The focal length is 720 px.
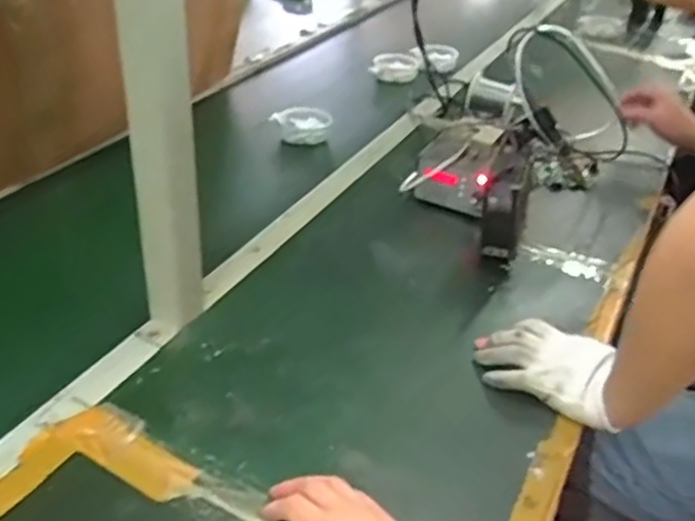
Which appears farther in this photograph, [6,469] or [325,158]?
[325,158]

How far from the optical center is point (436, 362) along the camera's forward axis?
28.85 inches

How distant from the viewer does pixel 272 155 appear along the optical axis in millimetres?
1189

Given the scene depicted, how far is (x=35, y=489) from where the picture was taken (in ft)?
1.907

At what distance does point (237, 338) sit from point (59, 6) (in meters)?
0.472

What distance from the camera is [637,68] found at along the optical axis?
1778 mm

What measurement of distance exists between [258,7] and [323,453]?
1.490 metres

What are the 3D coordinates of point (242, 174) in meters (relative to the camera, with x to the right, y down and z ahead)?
(-0.177, -0.146, 1.221)

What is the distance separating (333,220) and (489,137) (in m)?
0.236

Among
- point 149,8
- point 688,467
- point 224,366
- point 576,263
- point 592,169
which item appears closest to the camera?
point 149,8

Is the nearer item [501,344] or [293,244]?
[501,344]

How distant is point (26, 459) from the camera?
0.605 m

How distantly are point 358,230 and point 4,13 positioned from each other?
48.8 centimetres

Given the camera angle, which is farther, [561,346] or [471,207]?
[471,207]

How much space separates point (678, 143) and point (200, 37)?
0.850 metres

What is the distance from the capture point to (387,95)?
1432 millimetres

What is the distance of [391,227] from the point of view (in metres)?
0.948

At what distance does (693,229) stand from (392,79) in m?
1.014

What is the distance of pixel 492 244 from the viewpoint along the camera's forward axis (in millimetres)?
901

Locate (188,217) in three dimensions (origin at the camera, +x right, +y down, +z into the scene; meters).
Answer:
(-0.154, -0.042, 0.698)

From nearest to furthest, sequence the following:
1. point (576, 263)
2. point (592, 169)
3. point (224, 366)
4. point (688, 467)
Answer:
point (224, 366), point (688, 467), point (576, 263), point (592, 169)

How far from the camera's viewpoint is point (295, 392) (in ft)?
2.266

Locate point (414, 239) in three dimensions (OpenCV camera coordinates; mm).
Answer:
(86, -27, 934)
